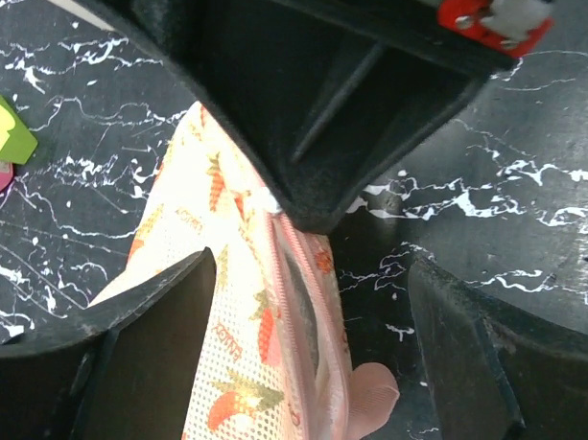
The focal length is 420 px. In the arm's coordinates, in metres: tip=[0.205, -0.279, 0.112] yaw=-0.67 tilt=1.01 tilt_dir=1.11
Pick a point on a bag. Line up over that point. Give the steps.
Bag: at (297, 358)
Going straight down, the gripper lands at: (309, 266)
Offset right in the picture ≈ 0.004 m
Offset up in the picture ≈ -0.028 m
Picture right, in the arm's axes = (cos(yaw), sin(yaw)) = (cos(-0.67), sin(-0.67)) = (0.784, -0.621)
Picture up, in the arm's axes = (-sin(yaw), cos(yaw)) = (0.621, 0.784)
Move = offset right · picture right + offset up · picture up = 0.004 · (0.784, -0.621) + (-0.028) · (0.621, 0.784) = (-0.014, -0.024) m
Target = tip + move = (0.205, -0.279) + (-0.014, -0.024) = (0.191, -0.303) m
Length of the move = √((-0.014)² + (-0.024)²) = 0.028 m
Lined up before the move (within 0.02 m)? 0.028 ≥ 0.02, so no
